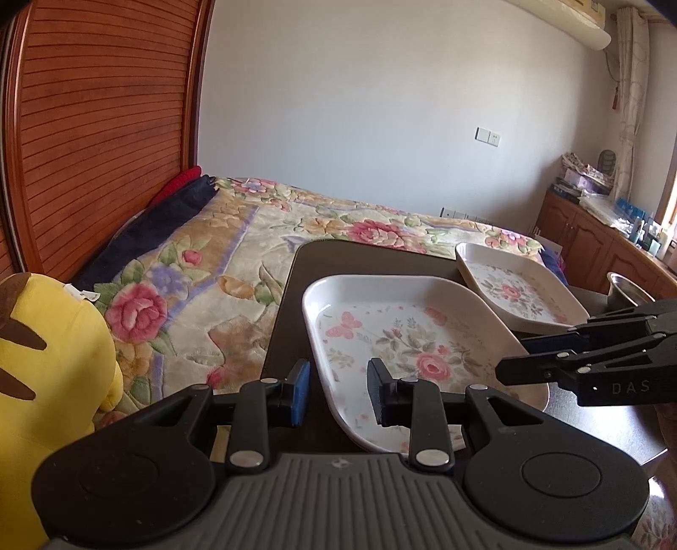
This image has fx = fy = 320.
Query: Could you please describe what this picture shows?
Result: A black robotic gripper is in front of a dark table holding two white floral trays, with a flower-patterned bed, a yellow plush toy and a wooden cabinet around it in a bedroom.
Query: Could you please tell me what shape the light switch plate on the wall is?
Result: Rectangular
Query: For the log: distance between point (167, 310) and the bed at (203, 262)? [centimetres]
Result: That's roughly 16.3 cm.
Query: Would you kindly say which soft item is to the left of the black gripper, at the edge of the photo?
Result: A yellow plush toy with brown stripes
